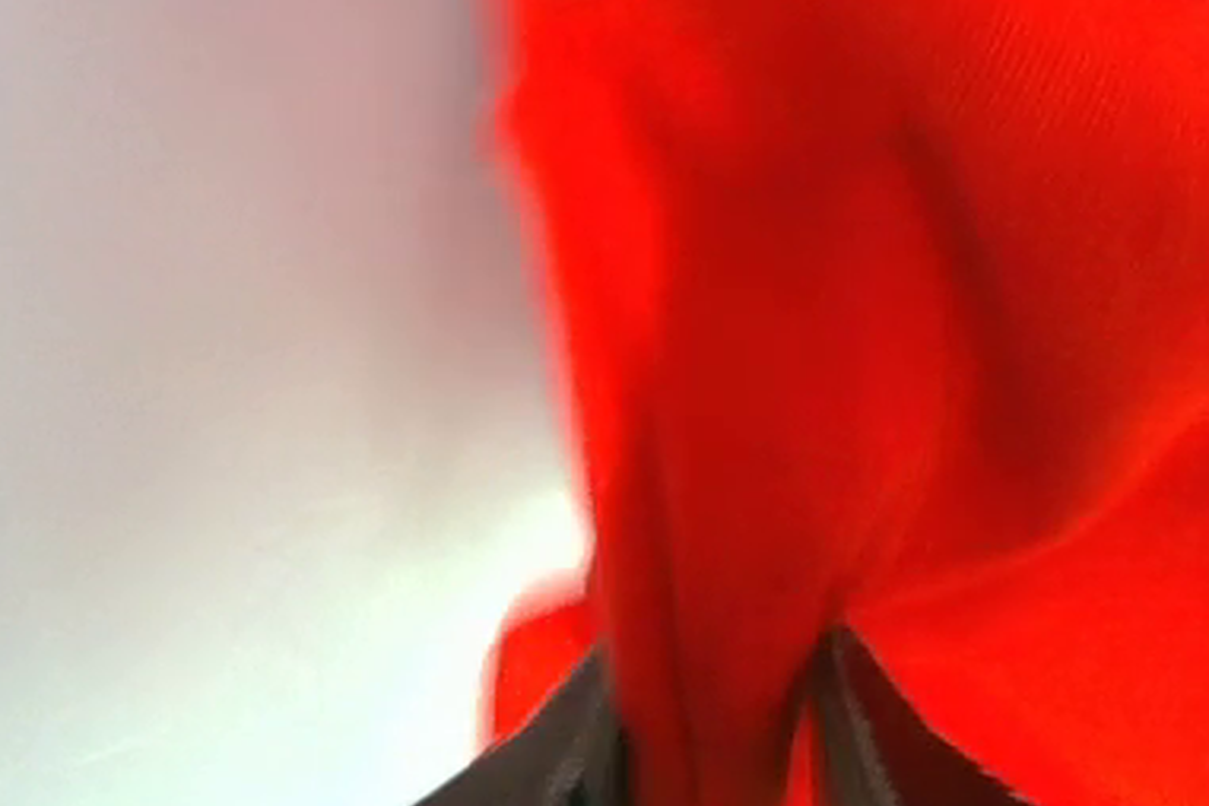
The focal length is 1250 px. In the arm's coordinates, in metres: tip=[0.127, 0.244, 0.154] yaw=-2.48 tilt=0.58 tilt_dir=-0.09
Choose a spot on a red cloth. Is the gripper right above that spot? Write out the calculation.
Red cloth: pixel (1029, 268)
Spot straight below the gripper: (727, 652)
Gap right in the picture: about 0.020 m
Gap up in the picture: about 0.036 m
Picture right, in the arm's axes = (cos(yaw), sin(yaw)) = (cos(-2.48), sin(-2.48)) = (-0.789, -0.614)
Picture up, in the arm's axes = (-sin(yaw), cos(yaw)) = (0.614, -0.789)
Move = gap right * picture right + gap up * picture up = 0.020 * (-0.789, -0.614) + 0.036 * (0.614, -0.789) = (0.006, -0.041) m
Target = tip + move = (0.127, 0.244) + (0.006, -0.041) = (0.133, 0.203) m
Length of the move = sqrt(0.006^2 + (-0.041)^2) = 0.041 m
Lined up (within 0.02 m)? 0.041 >= 0.02, so no
